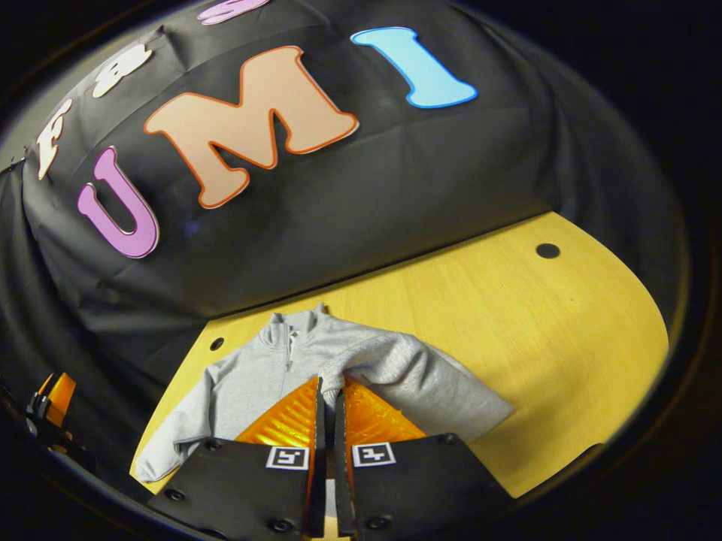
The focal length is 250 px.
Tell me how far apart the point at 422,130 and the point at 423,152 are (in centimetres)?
5.4

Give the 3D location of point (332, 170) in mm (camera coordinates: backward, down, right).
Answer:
(-427, -218, -48)

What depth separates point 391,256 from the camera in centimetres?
55.6

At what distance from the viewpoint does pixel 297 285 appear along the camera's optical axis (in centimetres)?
58.2

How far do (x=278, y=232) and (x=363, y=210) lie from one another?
0.19 metres

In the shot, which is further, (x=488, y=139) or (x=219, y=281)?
(x=219, y=281)

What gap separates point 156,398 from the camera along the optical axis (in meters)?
0.58

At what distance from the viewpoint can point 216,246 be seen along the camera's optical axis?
0.49 meters

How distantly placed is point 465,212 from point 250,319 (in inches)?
24.46

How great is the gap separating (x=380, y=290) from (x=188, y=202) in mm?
480

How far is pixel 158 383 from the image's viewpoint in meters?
0.60

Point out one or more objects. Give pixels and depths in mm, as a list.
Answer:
- black cloth wall (369,194): 461 mm
- grey garment (301,368): 366 mm

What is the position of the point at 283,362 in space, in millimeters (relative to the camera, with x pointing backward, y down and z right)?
(-397, 192, -137)

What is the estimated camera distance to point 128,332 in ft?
1.58

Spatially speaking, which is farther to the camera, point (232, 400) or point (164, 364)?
point (164, 364)

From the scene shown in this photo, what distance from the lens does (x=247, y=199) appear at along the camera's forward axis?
43.7 cm

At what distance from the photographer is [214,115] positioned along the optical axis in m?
0.31
